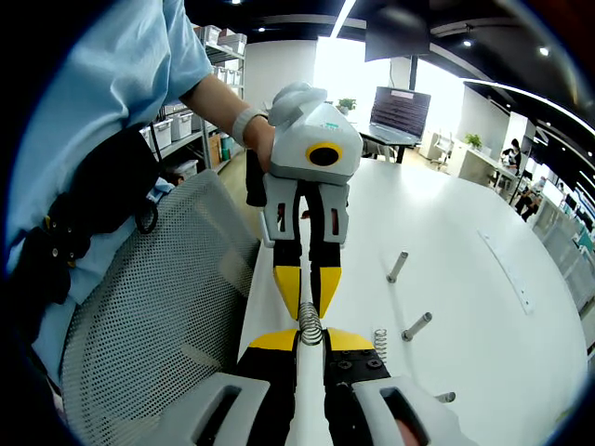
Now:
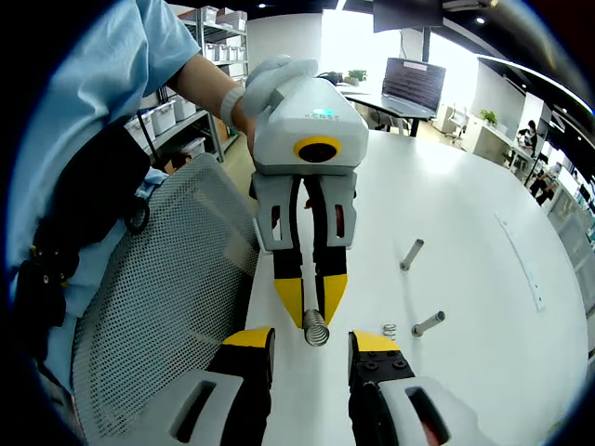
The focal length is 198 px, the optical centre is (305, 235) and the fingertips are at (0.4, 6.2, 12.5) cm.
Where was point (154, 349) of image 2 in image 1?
[149, 350]
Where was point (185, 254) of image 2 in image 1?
[186, 261]
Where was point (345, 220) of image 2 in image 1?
[339, 222]
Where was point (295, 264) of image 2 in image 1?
[295, 255]
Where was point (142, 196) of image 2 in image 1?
[152, 200]
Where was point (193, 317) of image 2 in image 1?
[189, 324]
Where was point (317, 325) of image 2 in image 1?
[311, 319]
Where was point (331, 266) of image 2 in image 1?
[327, 258]
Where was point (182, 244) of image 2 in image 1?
[185, 251]
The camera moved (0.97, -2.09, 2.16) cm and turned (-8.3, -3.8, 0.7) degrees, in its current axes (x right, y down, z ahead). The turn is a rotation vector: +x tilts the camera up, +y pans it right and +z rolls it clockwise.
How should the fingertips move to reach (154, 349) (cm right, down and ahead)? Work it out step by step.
Same point in image 1: (149, 350)
Lens distortion: too large to triangulate
Estimated depth ≈ 13.3 cm
Right of the camera ≈ -15.6 cm
Down from the camera ≈ 11.8 cm
From the fingertips = (right, down, depth) − fingertips = (-15.6, 11.8, 13.3) − (0.4, 6.2, 12.5) = (-16.0, 5.6, 0.8) cm
Would the fingertips close on that exact spot? no
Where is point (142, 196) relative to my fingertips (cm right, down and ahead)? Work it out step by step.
Same point in image 1: (152, 200)
Lens distortion: too large to triangulate
Estimated depth ≈ 15.1 cm
Right of the camera ≈ -17.0 cm
Down from the camera ≈ -4.1 cm
From the fingertips = (right, down, depth) − fingertips = (-17.0, -4.1, 15.1) − (0.4, 6.2, 12.5) = (-17.4, -10.3, 2.6) cm
Would the fingertips close on that exact spot? no
